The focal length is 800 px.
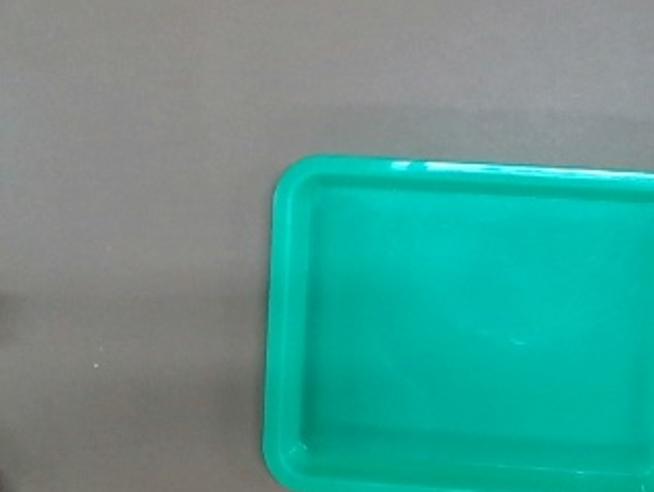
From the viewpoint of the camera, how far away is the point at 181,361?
65.6cm

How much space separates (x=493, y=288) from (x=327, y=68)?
0.22m

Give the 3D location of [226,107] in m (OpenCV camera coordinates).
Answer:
(-0.079, -0.110, 0.634)

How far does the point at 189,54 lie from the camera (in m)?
0.64

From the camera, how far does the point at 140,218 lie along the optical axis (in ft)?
2.14

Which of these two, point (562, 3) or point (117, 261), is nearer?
point (562, 3)

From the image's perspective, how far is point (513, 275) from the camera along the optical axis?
615 mm

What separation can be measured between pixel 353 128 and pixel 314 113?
3.3 centimetres

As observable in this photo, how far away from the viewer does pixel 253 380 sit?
0.65m

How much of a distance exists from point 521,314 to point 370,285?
0.12 metres

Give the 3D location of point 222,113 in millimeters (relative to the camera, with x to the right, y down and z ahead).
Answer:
(-83, -105, 635)

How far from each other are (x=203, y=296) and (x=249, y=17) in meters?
0.23

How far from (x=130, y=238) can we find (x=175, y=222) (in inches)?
1.58

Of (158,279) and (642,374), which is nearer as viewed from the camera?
(642,374)

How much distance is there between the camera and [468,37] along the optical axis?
604 millimetres

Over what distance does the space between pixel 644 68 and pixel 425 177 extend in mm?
187

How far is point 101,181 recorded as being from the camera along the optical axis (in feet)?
2.14

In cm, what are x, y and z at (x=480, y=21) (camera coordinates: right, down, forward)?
(11.9, -17.3, 60.2)

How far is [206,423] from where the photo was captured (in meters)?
0.66

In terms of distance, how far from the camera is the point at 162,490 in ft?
2.19

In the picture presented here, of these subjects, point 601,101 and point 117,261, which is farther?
point 117,261
